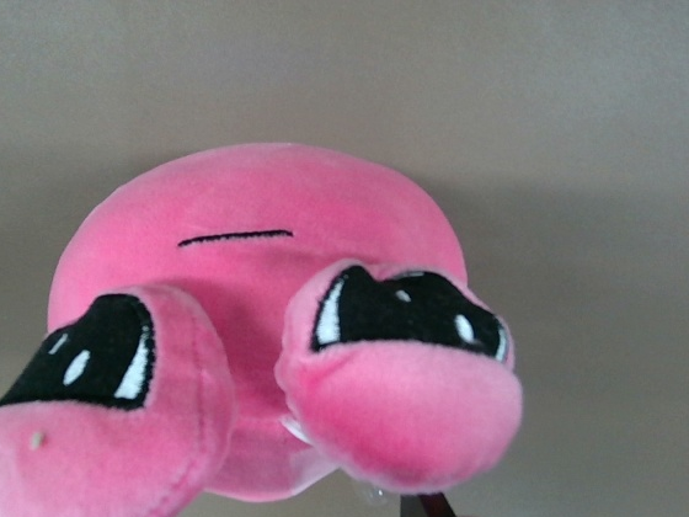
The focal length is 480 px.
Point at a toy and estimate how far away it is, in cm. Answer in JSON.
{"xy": [268, 325], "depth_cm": 16.5}
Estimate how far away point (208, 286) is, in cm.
16.5
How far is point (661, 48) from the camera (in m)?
0.238
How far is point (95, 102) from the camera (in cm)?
24.7
